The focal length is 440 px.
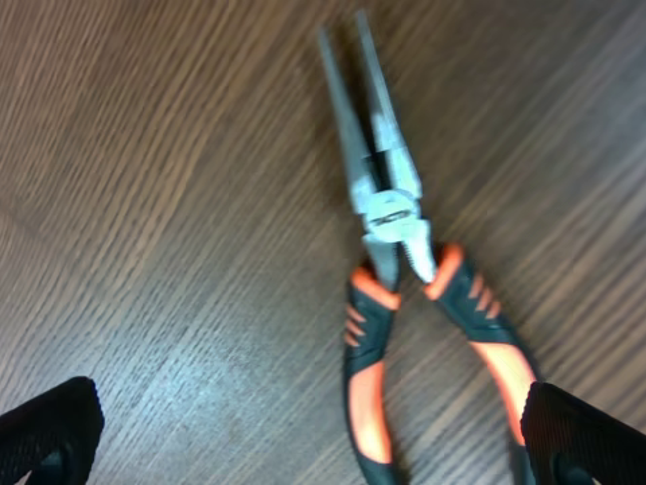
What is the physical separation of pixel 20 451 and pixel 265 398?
0.342ft

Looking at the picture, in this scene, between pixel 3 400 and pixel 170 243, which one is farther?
pixel 3 400

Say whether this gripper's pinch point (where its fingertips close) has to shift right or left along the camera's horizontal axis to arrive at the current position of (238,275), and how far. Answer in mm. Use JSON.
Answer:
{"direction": "left", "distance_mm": 28}

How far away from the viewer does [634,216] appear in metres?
0.133

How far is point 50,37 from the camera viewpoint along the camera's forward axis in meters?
0.153

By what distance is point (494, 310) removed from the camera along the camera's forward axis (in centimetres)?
13.1

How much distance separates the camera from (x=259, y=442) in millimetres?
171

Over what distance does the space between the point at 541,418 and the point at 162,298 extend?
0.132 metres

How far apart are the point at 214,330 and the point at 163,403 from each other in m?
0.041

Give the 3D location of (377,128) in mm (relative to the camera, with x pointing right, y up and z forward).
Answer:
(16, 33, 128)

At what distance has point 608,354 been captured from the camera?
14.2 centimetres

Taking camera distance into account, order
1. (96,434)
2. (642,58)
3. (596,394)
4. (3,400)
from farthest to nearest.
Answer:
(3,400), (596,394), (642,58), (96,434)

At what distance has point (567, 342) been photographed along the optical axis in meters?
0.143

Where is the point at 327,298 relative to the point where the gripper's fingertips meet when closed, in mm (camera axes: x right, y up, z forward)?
(4, 15, 59)

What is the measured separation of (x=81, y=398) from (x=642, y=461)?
0.098 metres

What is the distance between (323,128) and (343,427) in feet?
0.355

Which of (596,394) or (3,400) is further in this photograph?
(3,400)

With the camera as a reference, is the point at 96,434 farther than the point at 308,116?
No

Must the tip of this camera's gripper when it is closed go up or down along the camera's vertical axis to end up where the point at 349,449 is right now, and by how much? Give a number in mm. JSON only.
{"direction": "down", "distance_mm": 43}

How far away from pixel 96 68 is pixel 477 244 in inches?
5.73

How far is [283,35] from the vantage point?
140 mm

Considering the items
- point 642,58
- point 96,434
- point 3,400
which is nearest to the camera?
point 96,434

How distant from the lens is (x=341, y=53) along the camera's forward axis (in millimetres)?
138

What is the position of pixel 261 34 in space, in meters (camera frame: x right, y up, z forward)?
(-0.020, 0.068, 0.141)

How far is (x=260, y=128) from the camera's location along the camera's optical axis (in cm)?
14.7

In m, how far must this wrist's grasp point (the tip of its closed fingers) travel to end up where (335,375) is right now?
0.067

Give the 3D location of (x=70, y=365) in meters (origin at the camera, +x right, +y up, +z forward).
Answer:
(-0.106, -0.052, 0.180)
